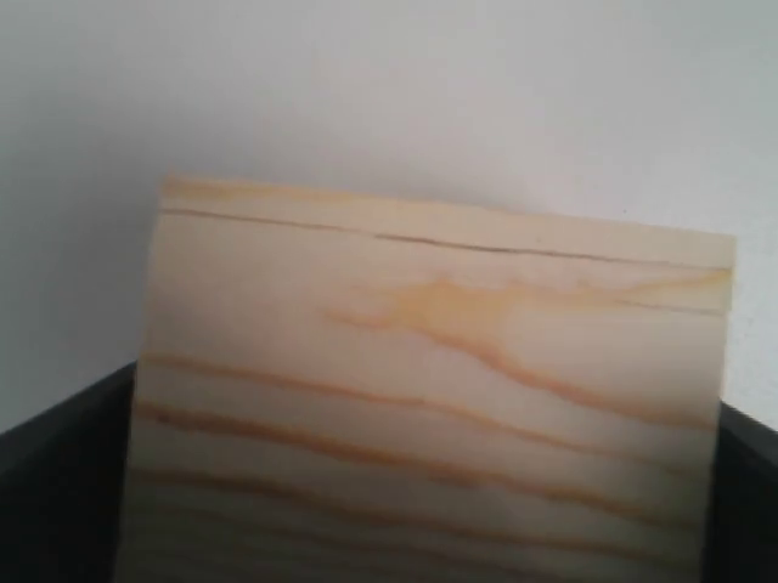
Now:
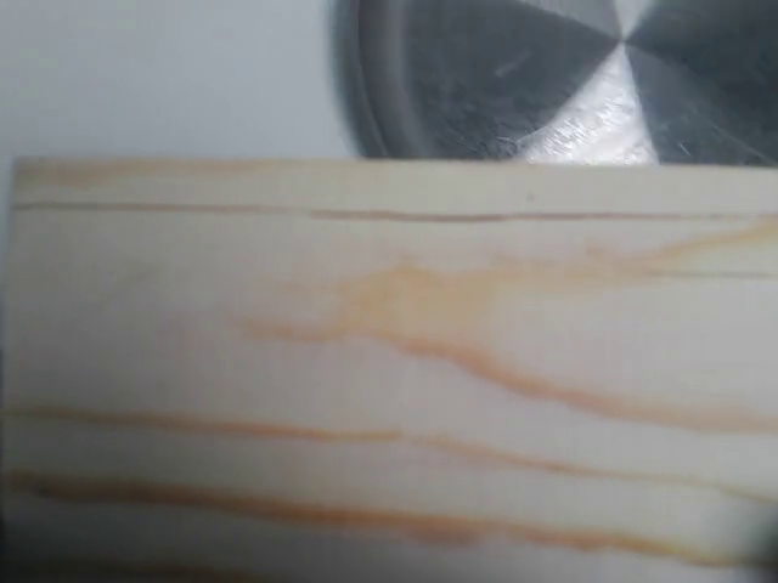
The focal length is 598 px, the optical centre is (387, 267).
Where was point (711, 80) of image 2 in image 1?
out of view
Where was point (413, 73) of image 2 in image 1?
out of view
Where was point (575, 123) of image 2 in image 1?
out of view
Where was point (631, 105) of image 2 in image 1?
out of view
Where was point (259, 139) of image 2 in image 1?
out of view
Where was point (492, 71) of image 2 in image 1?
out of view
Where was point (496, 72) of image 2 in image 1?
out of view
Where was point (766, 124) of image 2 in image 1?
out of view
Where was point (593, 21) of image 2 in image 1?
out of view
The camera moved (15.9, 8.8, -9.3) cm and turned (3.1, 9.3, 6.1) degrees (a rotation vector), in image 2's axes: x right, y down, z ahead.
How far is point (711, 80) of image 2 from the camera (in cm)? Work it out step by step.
Match in image 1: out of view, so can't triangulate
Estimated depth ≈ 28.8 cm
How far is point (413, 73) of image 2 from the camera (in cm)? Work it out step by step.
Match in image 1: out of view, so can't triangulate
Estimated depth ≈ 26.9 cm
